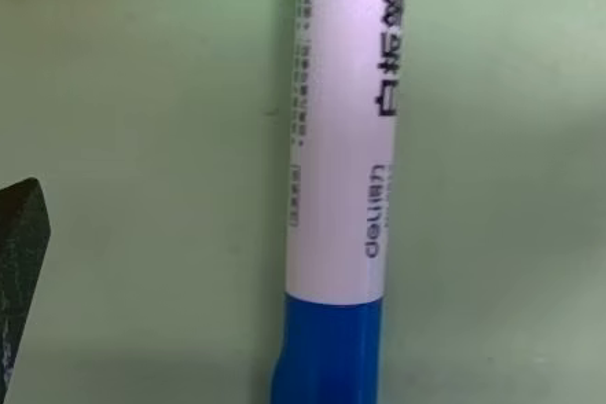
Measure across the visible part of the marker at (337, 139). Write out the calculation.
Actual size ~ 1.6 cm
Edge pixels: (290, 137), (393, 143)
Size in pixels = sqrt((393 - 290)**2 + (143 - 137)**2) = 103 px
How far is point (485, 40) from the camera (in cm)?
14.2
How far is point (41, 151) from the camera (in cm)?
14.5
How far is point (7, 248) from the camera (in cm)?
10.1
